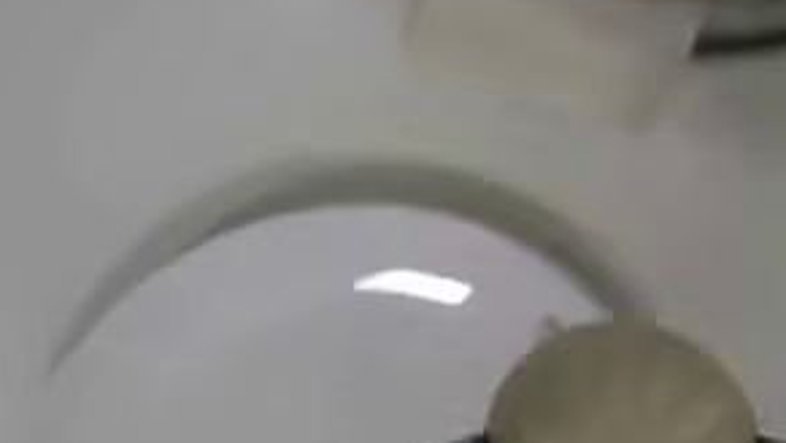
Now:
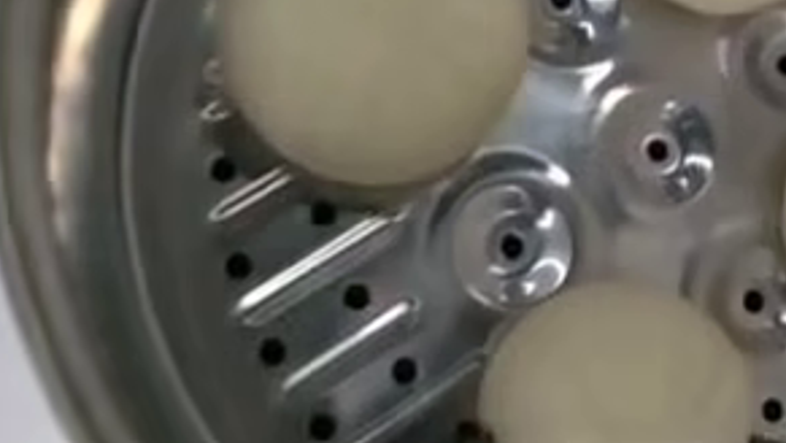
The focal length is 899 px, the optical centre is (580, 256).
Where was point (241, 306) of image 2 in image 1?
out of view
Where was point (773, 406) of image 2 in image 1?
out of view
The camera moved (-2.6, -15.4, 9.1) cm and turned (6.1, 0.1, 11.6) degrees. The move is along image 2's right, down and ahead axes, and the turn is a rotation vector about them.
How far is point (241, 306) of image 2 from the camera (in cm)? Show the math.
Same point in image 1: out of view, so can't triangulate
Estimated depth ≈ 21.5 cm
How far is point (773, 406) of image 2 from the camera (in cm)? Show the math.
Same point in image 1: out of view, so can't triangulate
Estimated depth ≈ 25.7 cm
